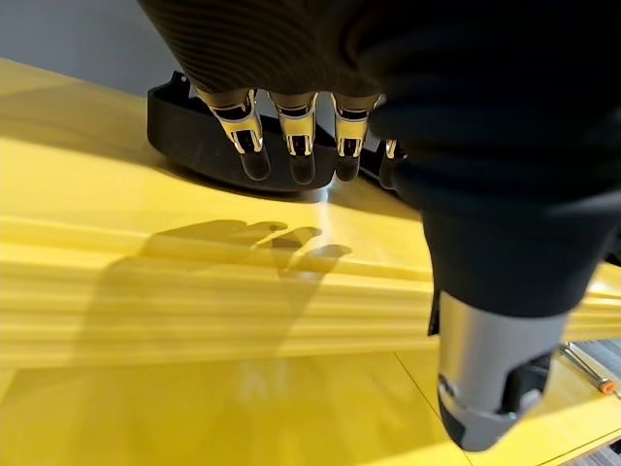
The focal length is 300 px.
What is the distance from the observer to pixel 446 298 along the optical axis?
0.07 metres

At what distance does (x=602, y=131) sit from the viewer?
4.4 cm

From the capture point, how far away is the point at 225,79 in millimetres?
90

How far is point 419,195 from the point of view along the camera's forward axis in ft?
0.20

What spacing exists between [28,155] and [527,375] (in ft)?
0.75

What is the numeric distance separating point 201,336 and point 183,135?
5.80 inches

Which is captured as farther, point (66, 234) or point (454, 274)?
point (66, 234)

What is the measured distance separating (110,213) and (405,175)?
121mm

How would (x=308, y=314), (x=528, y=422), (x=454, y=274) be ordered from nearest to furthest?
1. (x=454, y=274)
2. (x=308, y=314)
3. (x=528, y=422)

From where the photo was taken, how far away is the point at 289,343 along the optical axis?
0.14 metres

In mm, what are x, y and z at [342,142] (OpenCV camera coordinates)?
(13, -59, 164)

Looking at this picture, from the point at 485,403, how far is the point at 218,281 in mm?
94

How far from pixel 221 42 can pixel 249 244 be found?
7.8 cm

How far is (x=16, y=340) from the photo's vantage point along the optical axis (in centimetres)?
10.0

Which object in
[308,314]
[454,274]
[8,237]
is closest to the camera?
[454,274]

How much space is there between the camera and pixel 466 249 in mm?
58

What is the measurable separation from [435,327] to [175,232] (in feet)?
0.34

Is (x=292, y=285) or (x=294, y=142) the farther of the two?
(x=294, y=142)

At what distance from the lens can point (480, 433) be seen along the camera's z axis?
7.1 cm

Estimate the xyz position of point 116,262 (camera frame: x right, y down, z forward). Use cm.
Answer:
(-6.9, 0.4, 10.6)

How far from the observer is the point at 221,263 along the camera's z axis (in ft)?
0.41

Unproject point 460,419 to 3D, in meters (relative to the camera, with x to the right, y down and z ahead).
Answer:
(0.033, 0.040, 0.071)

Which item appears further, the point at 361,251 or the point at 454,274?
the point at 361,251
